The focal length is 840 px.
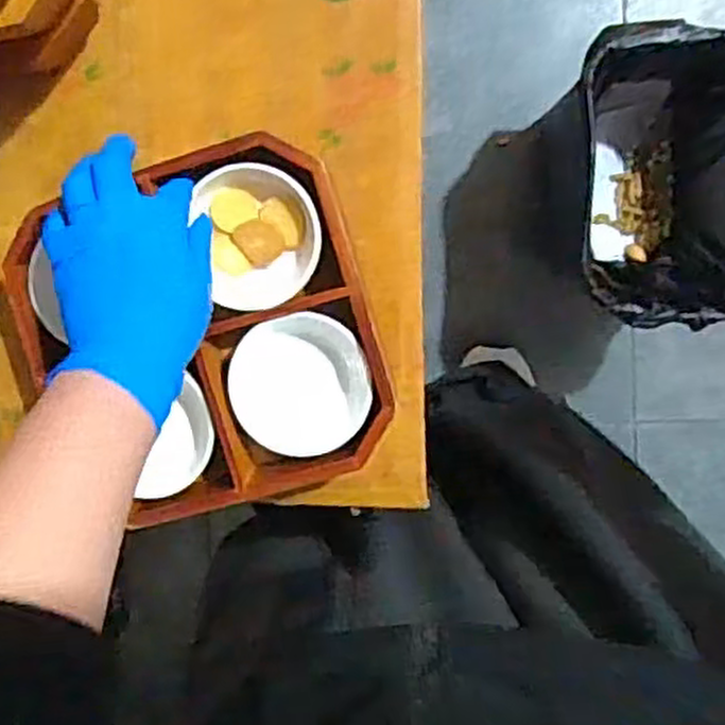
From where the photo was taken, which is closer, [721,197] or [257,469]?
[257,469]

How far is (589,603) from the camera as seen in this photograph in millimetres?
552

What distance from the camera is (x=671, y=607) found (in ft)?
1.72

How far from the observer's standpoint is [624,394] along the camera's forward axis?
124.3cm

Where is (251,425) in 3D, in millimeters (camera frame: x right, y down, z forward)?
(-68, 37, 507)

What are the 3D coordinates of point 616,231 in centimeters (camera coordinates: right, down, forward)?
(31.8, -16.9, 109.7)

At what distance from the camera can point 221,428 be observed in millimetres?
505

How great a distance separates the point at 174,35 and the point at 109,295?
0.20 metres

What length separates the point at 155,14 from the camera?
1.667 ft

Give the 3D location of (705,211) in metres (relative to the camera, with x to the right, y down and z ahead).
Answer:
(0.394, -0.178, 1.014)

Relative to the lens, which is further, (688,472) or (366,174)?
(688,472)

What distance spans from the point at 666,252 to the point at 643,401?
0.27 metres

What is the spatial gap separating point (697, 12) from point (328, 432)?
943 mm

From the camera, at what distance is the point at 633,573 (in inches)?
21.92

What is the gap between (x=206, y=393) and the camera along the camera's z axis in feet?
1.65

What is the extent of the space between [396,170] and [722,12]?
0.85m

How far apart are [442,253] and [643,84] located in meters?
0.34

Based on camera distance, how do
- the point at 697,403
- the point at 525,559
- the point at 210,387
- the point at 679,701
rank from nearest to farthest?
the point at 679,701 → the point at 210,387 → the point at 525,559 → the point at 697,403

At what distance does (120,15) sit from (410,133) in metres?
0.20

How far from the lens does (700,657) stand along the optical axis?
475mm

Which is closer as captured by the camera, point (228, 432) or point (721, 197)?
point (228, 432)

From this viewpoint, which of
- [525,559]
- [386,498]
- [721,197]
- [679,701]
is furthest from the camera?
[721,197]

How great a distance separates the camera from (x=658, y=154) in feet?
3.52
